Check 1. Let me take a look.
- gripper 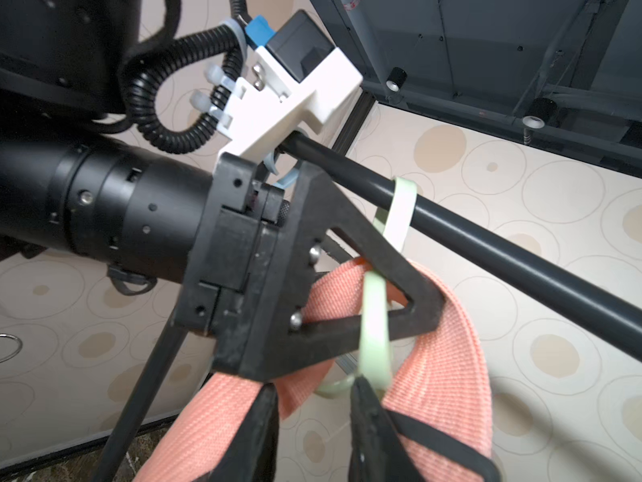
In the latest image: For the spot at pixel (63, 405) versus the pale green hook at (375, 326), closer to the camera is the pale green hook at (375, 326).
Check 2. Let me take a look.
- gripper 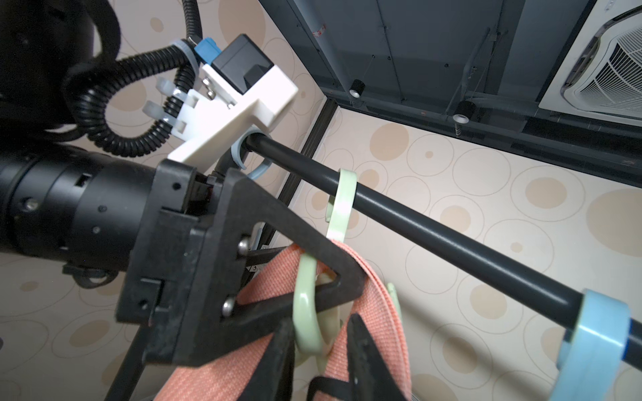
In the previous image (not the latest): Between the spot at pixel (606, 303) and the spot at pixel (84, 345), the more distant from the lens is the spot at pixel (84, 345).
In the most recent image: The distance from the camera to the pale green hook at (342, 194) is 0.16 m.
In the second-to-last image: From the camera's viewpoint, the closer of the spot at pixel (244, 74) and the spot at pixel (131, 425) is the spot at pixel (244, 74).
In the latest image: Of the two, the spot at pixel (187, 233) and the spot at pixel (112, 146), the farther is the spot at pixel (112, 146).
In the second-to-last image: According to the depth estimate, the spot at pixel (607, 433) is 0.39 m from the camera.
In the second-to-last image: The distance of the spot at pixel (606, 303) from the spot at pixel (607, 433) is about 0.43 m.
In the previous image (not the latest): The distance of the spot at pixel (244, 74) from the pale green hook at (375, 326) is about 0.14 m.
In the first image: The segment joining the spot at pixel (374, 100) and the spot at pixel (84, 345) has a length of 0.81 m.
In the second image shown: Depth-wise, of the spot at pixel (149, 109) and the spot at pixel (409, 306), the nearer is the spot at pixel (149, 109).
